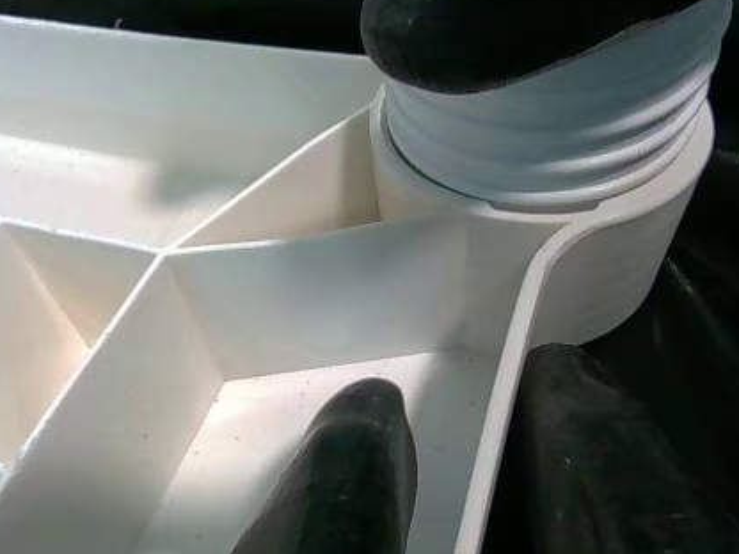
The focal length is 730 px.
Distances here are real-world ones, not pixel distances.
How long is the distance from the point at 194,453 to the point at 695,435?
0.08 metres

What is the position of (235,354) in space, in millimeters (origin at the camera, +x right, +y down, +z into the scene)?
(-24, 14, 128)

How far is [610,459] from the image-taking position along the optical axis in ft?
0.22

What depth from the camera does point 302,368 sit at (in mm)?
131

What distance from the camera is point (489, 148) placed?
93 mm

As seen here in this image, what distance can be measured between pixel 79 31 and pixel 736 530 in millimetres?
151

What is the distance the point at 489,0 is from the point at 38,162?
0.15 metres

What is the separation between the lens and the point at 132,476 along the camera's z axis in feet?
0.36

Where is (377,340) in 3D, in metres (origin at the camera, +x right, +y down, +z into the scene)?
(0.001, 0.011, 0.125)

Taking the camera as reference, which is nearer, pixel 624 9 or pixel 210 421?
pixel 624 9

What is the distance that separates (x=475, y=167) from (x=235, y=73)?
7.1cm

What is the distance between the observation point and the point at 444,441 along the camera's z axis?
0.399 feet

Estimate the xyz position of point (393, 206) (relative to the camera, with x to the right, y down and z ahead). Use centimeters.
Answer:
(0.4, -1.1, 11.6)

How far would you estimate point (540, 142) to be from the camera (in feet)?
0.29

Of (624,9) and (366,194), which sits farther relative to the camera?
(366,194)

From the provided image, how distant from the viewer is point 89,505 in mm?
100

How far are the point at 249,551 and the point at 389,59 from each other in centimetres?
5.0

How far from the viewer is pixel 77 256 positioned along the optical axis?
4.64 inches

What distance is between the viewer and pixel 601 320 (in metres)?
0.12

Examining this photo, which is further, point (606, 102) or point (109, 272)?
point (109, 272)

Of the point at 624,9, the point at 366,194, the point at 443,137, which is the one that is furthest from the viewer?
the point at 366,194

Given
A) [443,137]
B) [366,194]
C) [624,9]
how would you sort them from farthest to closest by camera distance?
[366,194], [443,137], [624,9]
